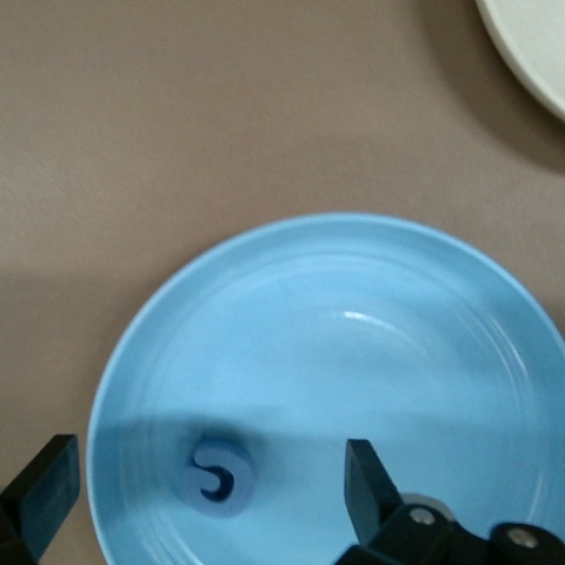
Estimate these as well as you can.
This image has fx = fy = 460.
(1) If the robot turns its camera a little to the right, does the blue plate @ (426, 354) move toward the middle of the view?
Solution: yes
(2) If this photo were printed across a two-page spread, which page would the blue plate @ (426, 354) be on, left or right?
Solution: right
